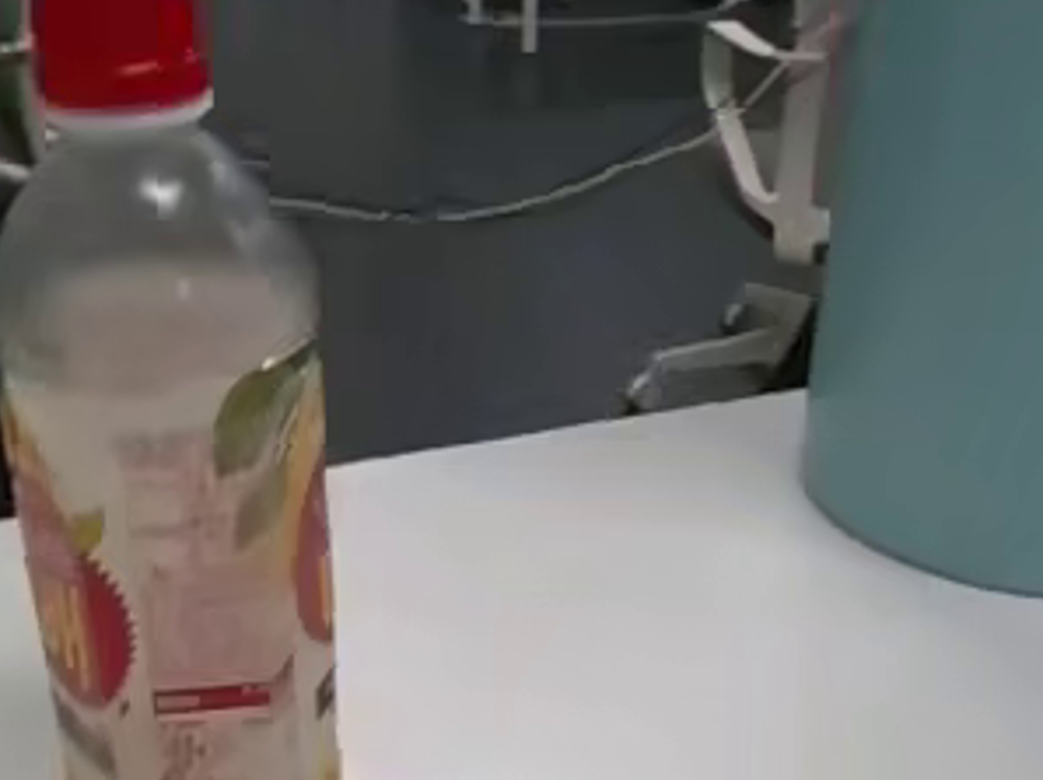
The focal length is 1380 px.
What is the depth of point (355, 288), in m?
3.006
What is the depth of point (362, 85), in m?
4.383
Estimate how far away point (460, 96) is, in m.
4.278
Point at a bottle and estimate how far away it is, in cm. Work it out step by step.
Position in the image: (162, 491)
Edge pixels: (6, 449), (324, 427)
Apparent size = sqrt((324 - 6)^2 + (449 - 427)^2) = 319 px
True size ≈ 6.5 cm
Distance from the camera = focal length * true size / apparent size = 1380 * 6.5 / 319 = 28.1 cm
